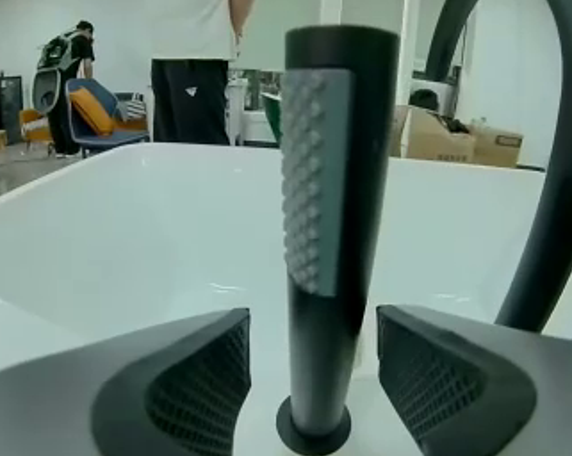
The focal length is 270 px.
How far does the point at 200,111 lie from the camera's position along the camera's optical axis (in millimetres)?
823

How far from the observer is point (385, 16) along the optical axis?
7.984 feet

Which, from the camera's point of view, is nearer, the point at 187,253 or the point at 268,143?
the point at 187,253

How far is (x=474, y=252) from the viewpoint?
2.437 ft

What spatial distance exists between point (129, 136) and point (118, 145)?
150 mm

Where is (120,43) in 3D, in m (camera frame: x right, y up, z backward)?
(-2.083, 2.125, -2.546)

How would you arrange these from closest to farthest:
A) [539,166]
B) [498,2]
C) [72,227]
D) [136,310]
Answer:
[72,227] < [136,310] < [498,2] < [539,166]

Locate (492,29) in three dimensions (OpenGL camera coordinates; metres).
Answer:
(2.556, 2.395, -2.186)

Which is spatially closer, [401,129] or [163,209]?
[163,209]

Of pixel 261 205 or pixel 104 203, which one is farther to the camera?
pixel 261 205

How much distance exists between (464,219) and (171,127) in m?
1.092

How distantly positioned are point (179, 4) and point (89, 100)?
119.3 cm

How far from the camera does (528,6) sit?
1.907 meters

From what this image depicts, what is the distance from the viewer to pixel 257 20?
2.536m

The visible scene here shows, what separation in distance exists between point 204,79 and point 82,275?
659 mm

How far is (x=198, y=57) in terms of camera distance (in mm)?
722

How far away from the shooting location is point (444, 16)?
160mm

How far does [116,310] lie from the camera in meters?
0.650

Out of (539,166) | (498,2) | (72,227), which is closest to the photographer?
(72,227)

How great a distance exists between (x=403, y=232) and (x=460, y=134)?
7.560ft

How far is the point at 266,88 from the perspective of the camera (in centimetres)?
291.8

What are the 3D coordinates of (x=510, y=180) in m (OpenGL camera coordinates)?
(0.696, 0.124, -0.665)

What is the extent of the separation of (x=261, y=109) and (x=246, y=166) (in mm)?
2610
